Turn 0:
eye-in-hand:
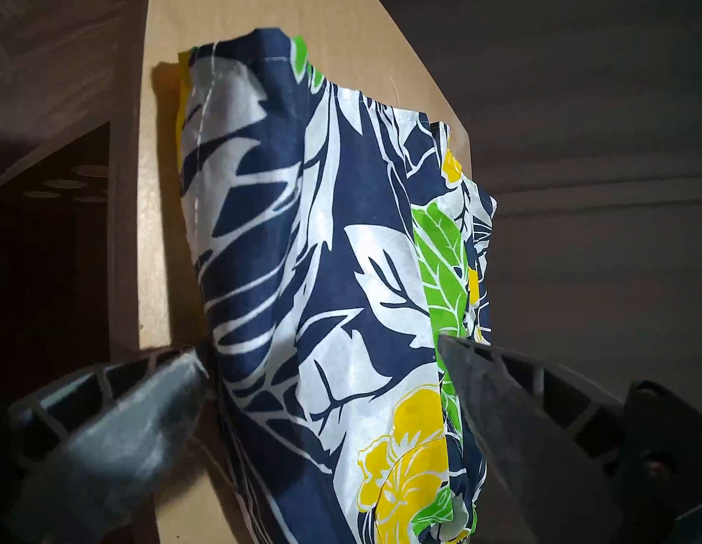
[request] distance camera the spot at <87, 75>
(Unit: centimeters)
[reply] 66.8 centimeters
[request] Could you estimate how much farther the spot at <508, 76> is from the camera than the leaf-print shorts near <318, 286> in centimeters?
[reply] 86.4 centimeters
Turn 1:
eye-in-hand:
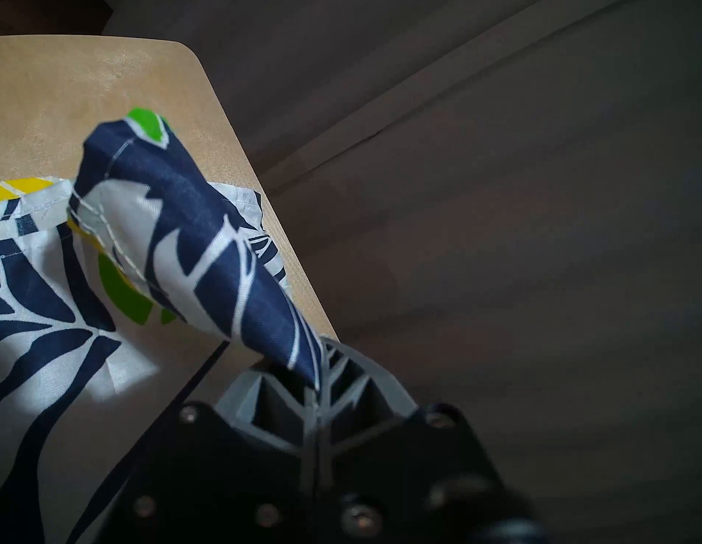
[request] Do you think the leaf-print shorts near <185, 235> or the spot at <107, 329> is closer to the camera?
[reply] The leaf-print shorts near <185, 235>
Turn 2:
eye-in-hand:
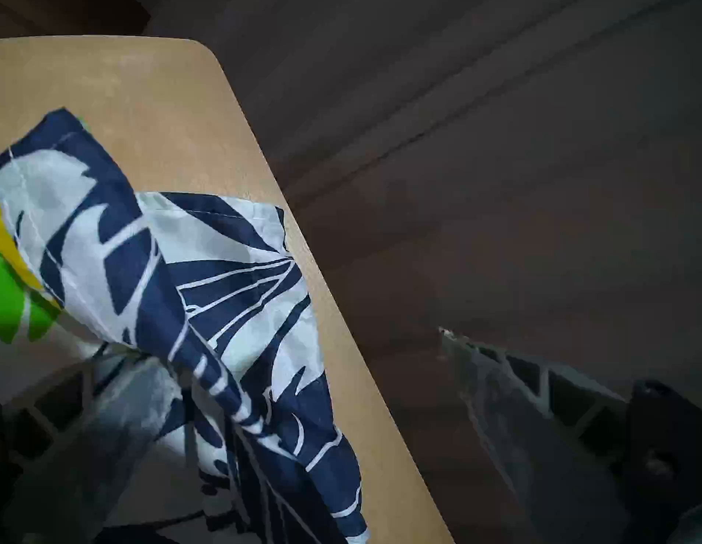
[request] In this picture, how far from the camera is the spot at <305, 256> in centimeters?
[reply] 27.5 centimeters
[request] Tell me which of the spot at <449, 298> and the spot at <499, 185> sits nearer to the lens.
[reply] The spot at <499, 185>
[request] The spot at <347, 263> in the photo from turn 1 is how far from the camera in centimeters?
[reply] 93.9 centimeters
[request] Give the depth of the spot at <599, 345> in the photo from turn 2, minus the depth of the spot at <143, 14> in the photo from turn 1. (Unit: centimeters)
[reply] -19.9 centimeters
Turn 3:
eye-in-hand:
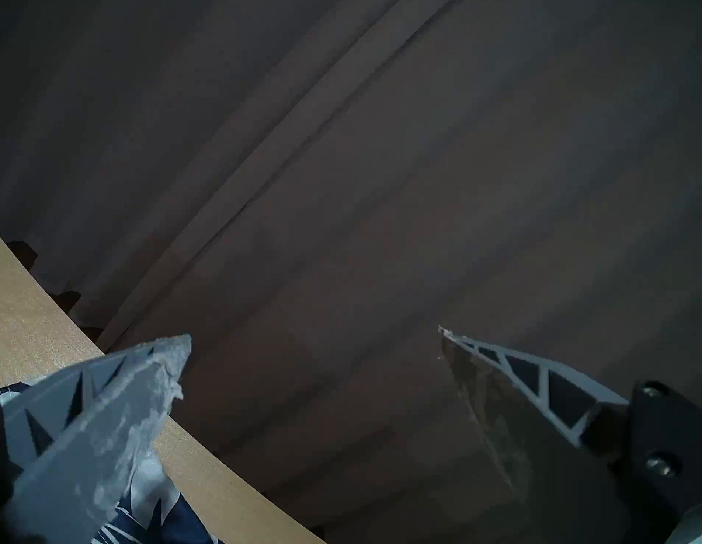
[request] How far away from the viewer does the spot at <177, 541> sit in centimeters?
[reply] 21.0 centimeters
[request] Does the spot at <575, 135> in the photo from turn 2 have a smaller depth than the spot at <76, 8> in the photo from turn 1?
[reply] Yep
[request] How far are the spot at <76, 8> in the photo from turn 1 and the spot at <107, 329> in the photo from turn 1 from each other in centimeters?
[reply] 139.4 centimeters
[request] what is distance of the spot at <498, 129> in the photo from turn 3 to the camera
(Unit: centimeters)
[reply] 65.7 centimeters
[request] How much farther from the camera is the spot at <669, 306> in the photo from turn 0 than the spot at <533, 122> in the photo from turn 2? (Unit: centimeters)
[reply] 29.1 centimeters
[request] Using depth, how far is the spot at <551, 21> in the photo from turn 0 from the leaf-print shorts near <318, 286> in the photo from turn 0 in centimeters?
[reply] 126.8 centimeters
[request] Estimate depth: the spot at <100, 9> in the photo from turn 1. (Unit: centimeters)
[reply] 97.4 centimeters
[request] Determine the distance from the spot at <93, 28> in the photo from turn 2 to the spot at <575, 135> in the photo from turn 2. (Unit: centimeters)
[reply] 133.9 centimeters
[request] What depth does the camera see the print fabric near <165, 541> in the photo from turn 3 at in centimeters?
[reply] 20.4 centimeters
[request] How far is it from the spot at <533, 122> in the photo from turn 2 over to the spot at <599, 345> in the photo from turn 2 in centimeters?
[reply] 45.4 centimeters
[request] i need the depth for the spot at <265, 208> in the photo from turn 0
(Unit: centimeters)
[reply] 8.9 centimeters
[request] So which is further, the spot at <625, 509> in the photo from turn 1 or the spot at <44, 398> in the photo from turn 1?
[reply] The spot at <625, 509> in the photo from turn 1
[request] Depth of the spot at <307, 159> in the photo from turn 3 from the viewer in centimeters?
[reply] 70.4 centimeters
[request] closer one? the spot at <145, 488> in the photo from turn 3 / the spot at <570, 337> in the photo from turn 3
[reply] The spot at <145, 488> in the photo from turn 3
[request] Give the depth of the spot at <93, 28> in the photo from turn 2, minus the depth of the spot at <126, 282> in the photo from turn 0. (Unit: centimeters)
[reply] 79.7 centimeters
